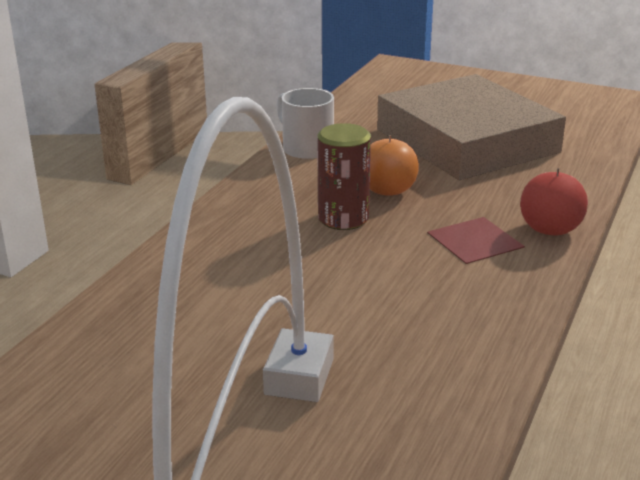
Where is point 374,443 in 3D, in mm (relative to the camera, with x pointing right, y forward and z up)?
(49, 865, -184)

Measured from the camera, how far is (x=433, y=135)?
1.36m

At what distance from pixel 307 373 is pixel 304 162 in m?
0.54

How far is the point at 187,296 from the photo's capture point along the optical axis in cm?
108.0

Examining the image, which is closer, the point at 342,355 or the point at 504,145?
the point at 342,355

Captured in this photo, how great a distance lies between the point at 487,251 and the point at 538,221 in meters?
0.07

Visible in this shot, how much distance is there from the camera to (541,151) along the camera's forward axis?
139.3 cm

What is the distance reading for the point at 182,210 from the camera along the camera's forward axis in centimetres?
56.3

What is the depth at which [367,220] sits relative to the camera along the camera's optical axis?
4.020 ft

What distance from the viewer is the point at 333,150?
3.795 feet

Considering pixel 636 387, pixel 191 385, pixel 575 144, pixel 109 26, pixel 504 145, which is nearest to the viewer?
pixel 191 385

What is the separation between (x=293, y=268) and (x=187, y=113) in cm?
280.7

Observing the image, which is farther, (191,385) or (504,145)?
(504,145)

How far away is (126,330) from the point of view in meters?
1.02

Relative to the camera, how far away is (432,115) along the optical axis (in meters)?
1.39

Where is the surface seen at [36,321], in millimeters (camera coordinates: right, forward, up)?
(-778, 2618, -224)

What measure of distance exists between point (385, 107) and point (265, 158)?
205 millimetres
